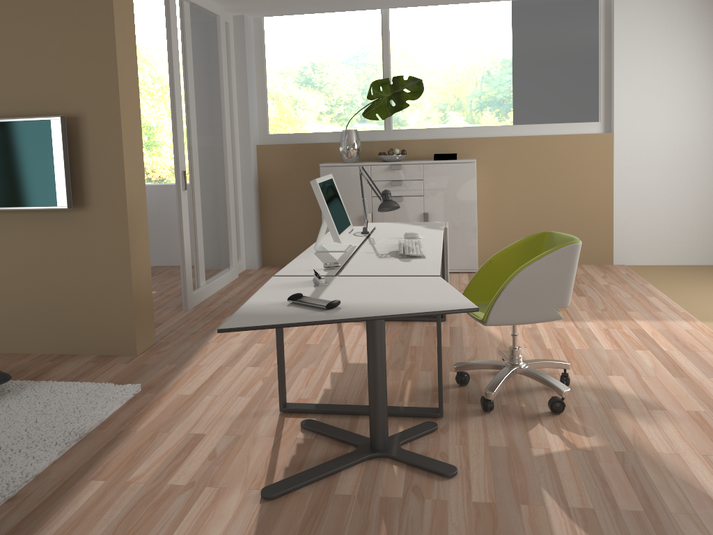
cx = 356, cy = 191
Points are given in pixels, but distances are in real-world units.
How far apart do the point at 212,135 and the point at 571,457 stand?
4076 millimetres

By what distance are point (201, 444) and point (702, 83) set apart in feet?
17.9

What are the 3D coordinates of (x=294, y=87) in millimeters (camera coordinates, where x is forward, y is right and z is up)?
(6518, -663, 1108)

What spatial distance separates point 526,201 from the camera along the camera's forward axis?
615cm

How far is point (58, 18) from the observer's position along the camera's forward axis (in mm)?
3802

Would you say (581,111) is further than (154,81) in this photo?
No

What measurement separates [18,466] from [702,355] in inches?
142

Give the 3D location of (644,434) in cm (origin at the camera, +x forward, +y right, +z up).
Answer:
(270, 127, -107)

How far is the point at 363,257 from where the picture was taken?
10.9 feet

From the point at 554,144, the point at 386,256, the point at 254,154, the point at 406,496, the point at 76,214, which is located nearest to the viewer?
the point at 406,496

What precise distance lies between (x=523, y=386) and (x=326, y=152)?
145 inches

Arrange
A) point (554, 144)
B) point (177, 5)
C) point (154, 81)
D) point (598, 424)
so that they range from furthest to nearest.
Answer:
point (154, 81), point (554, 144), point (177, 5), point (598, 424)

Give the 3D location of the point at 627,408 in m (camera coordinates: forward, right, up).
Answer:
(2.95, 1.31, -1.04)

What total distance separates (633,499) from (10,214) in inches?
150

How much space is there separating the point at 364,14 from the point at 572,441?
477 centimetres

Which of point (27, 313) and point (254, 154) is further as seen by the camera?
point (254, 154)

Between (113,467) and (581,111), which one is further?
(581,111)

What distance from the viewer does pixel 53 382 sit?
3.43 meters

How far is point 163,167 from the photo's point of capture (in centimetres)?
1333

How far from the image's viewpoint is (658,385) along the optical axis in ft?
10.5

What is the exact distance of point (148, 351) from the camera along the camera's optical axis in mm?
4008

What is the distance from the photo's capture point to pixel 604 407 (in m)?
2.97

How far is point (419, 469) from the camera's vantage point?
248cm
